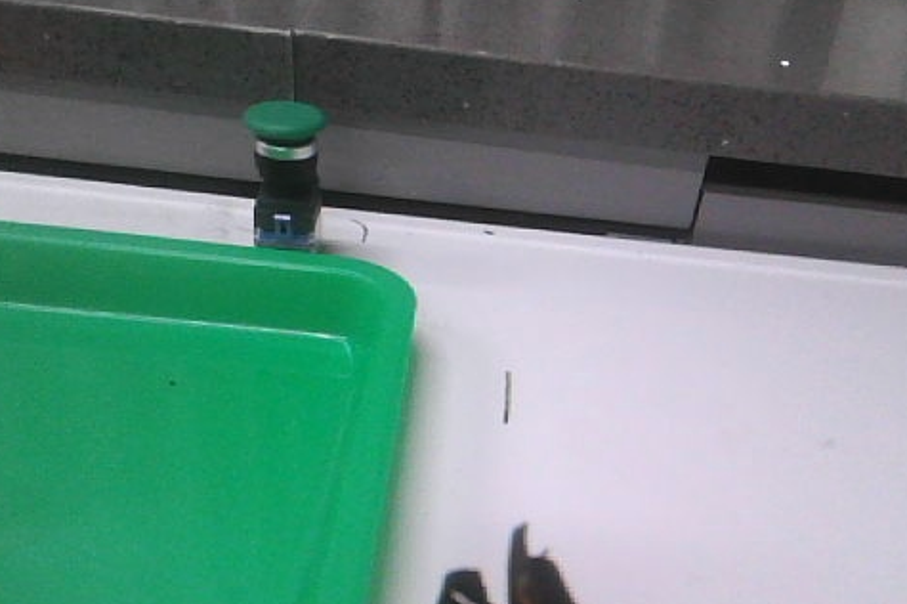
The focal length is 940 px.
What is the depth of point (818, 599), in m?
0.319
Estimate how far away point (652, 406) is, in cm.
40.2
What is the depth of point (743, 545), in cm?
33.6
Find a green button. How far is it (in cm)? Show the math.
Pixel: (277, 121)
Edge pixels: (245, 123), (325, 123)
Size in the image = 325 - 245 = 80 px
True size ≈ 3.6 cm
Depth = focal length × true size / size in the image = 940 × 3.6 / 80 = 42.3 cm
